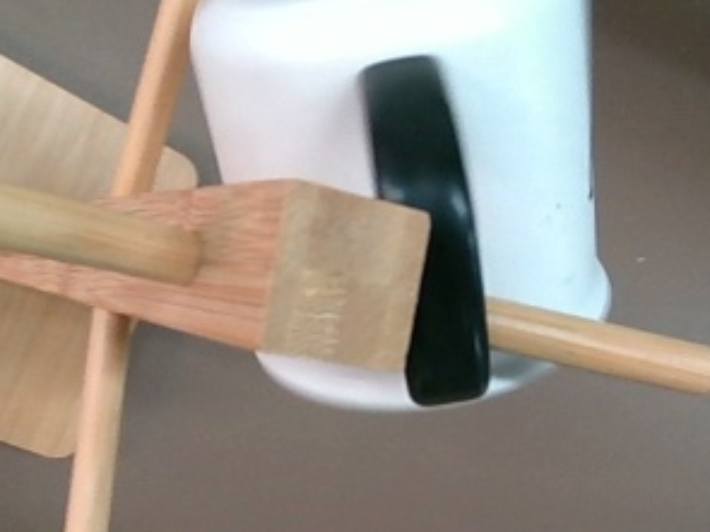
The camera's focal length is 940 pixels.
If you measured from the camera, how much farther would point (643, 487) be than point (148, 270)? about 49.9 cm
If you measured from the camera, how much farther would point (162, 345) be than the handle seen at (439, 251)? about 32.0 cm
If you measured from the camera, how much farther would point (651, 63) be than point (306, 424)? about 12.2 cm
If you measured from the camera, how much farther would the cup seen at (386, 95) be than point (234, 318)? about 2.1 cm
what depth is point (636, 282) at about 63.6 cm
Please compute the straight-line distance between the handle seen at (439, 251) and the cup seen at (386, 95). about 2.8 cm
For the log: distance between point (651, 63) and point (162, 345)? about 37.9 cm
